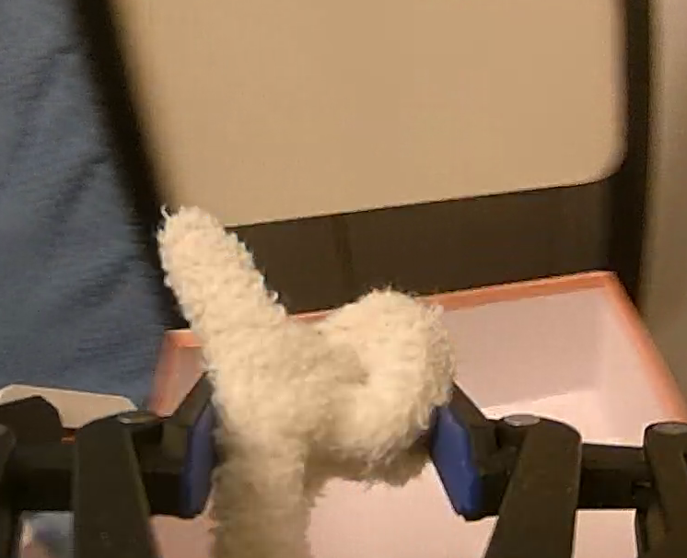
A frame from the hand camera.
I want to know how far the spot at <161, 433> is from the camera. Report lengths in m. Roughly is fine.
0.10
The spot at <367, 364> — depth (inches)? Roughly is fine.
5
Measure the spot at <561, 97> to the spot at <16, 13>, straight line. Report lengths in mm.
342
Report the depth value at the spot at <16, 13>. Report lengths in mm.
376
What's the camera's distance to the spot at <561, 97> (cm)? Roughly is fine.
38
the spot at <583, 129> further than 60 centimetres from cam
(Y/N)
N
